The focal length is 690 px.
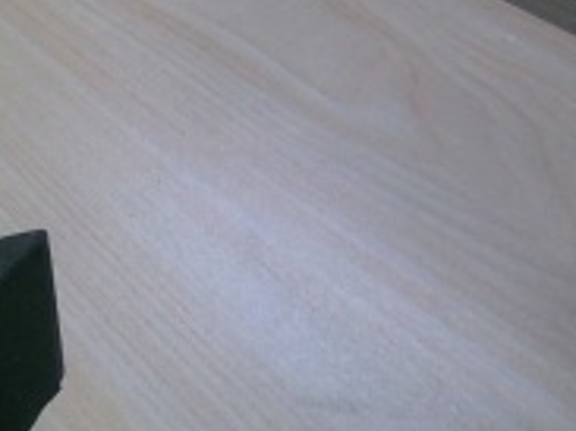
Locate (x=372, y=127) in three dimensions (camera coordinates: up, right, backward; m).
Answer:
(0.023, 0.023, -0.181)

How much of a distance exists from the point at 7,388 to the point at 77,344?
0.255 ft

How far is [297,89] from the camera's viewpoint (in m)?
0.191

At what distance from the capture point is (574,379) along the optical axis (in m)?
0.140

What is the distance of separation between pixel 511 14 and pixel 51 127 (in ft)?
0.448

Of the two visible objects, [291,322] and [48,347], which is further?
[291,322]

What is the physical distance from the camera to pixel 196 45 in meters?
0.205

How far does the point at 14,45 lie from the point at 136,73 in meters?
0.044

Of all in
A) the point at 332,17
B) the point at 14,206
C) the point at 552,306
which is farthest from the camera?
the point at 332,17

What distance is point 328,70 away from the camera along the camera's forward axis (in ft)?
0.637

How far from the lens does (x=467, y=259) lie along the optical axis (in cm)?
15.7

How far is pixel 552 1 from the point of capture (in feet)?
0.656

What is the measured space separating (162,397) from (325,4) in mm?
127

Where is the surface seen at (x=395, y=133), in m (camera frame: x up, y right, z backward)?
(0.022, 0.028, -0.179)

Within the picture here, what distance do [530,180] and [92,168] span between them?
0.370ft

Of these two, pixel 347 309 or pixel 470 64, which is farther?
pixel 470 64

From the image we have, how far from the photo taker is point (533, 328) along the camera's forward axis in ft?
0.480

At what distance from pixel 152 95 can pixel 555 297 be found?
12.0 centimetres

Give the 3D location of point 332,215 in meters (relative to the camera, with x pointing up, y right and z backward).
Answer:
(0.000, 0.011, -0.167)

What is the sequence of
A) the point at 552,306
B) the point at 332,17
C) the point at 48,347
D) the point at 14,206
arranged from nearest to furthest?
the point at 48,347, the point at 552,306, the point at 14,206, the point at 332,17

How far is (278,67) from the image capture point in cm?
19.7

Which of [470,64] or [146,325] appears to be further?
[470,64]

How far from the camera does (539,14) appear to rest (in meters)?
0.198
